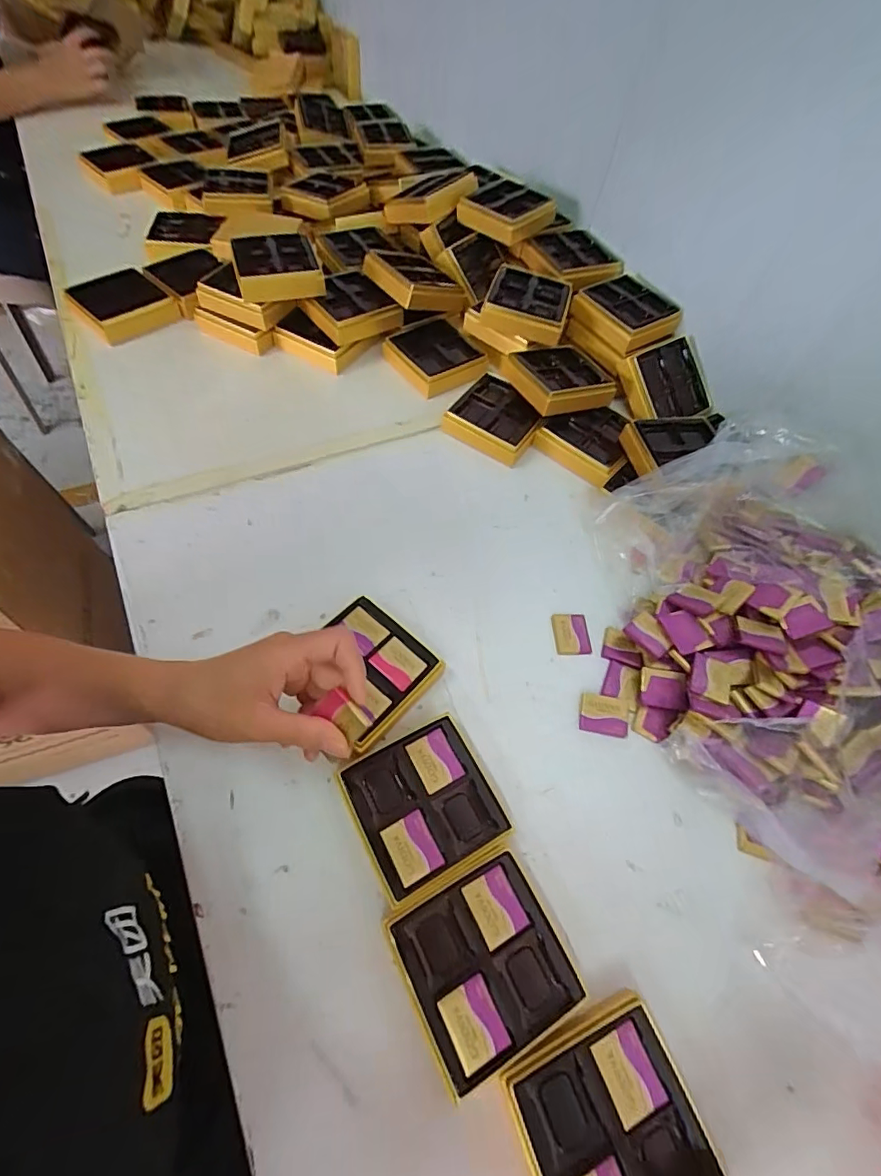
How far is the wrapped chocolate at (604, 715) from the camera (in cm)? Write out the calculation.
Opposite edges: (579, 715), (630, 715)
Real span ~ 4.3 cm
Span in pixels = 630 - 579 = 51 px
Focal length ~ 500 px
Depth = focal length * real span / span in pixels = 500 * 4.3 / 51 = 42.2 cm
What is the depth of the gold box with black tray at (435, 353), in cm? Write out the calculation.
Opposite edges: (404, 327), (466, 384)
Real span ~ 10.7 cm
Span in pixels = sqrt((466 - 404)**2 + (384 - 327)**2) = 84 px
Depth = focal length * real span / span in pixels = 500 * 10.7 / 84 = 63.7 cm
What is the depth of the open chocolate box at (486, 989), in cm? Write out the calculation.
Opposite edges: (440, 890), (527, 1050)
Real span ~ 11.7 cm
Span in pixels = sqrt((527 - 440)**2 + (1050 - 890)**2) = 182 px
Depth = focal length * real span / span in pixels = 500 * 11.7 / 182 = 32.1 cm
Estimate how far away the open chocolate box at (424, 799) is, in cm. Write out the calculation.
Opposite edges: (385, 745), (455, 869)
Real span ~ 10.4 cm
Span in pixels = sqrt((455 - 385)**2 + (869 - 745)**2) = 142 px
Depth = focal length * real span / span in pixels = 500 * 10.4 / 142 = 36.6 cm
